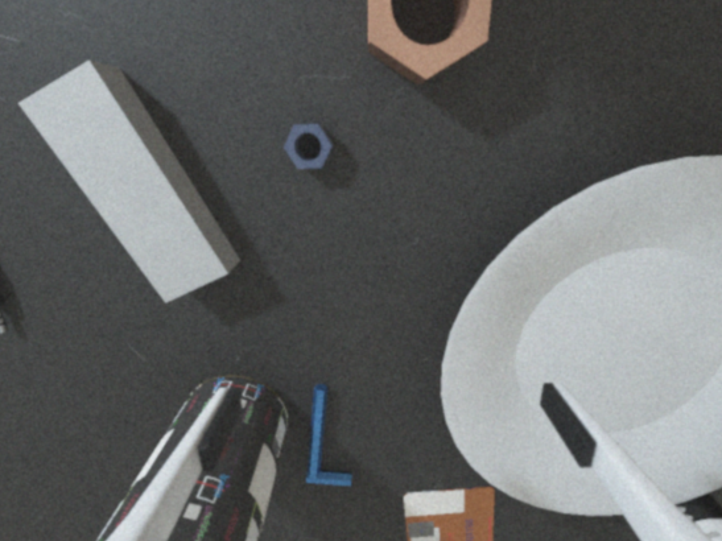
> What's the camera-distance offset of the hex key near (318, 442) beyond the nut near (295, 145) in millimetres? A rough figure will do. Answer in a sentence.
Behind the nut near (295, 145), at a greater camera distance, sits the hex key near (318, 442), by 54 millimeters.
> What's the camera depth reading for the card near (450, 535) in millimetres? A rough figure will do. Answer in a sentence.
In this image, the depth of the card near (450, 535) is roughly 236 millimeters.
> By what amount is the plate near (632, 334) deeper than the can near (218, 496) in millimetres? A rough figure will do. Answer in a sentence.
The additional distance from the camera to the plate near (632, 334), beyond the can near (218, 496), is 48 millimeters.
